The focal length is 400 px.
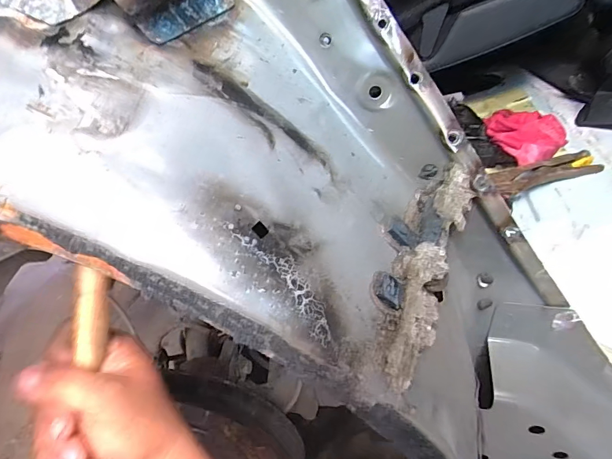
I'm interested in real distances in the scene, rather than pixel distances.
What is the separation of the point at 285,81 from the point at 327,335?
0.200 metres

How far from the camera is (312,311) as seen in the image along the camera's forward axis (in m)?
0.239

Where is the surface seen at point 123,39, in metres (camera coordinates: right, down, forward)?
(-0.120, -0.125, 0.265)

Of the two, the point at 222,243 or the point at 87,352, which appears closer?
the point at 222,243

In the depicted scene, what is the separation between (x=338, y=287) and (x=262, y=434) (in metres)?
0.441

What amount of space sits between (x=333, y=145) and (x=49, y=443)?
295 millimetres

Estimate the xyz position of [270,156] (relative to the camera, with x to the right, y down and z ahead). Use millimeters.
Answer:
(-24, -50, 276)

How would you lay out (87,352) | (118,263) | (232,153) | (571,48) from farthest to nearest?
(571,48) > (87,352) > (232,153) > (118,263)

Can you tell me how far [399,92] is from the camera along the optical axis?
0.318 meters

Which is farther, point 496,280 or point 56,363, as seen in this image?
point 496,280

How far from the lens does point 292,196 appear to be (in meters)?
0.269

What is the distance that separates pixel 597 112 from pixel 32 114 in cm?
79.6

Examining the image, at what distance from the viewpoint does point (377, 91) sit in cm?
32.6

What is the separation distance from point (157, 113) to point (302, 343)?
16.8cm

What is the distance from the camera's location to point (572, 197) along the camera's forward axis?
1.872ft

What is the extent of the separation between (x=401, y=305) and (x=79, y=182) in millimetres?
210

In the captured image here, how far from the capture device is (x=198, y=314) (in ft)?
0.777

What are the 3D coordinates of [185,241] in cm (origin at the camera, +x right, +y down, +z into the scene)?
(-6.8, 0.7, 22.9)

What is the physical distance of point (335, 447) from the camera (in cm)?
88.4

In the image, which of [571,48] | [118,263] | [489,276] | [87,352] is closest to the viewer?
[118,263]

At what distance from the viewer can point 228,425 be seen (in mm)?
591

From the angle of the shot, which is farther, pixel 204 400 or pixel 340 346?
pixel 204 400

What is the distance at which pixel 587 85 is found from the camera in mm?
734
